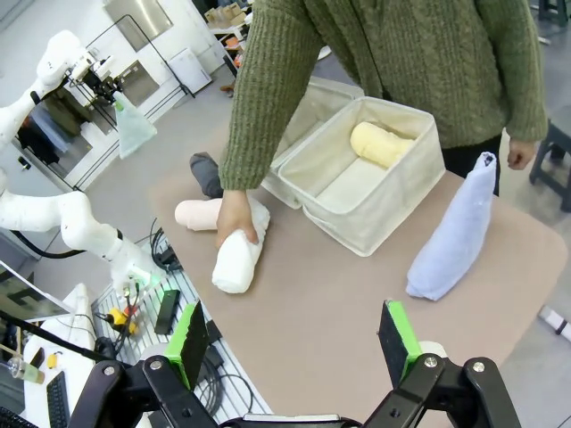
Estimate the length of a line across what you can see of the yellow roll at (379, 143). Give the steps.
Real span ≈ 7.8 cm
Edge pixels: (372, 162), (385, 130)
Span in pixels = sqrt((385 - 372)^2 + (162 - 130)^2) = 35 px
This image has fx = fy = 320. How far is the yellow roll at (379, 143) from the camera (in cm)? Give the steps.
Distance = focal length * real span / span in pixels = 320 * 7.8 / 35 = 71.3 cm
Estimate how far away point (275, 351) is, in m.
0.587
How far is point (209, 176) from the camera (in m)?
0.897
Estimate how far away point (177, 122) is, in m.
3.686
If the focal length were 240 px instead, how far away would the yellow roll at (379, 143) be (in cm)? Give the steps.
Distance = focal length * real span / span in pixels = 240 * 7.8 / 35 = 53.5 cm
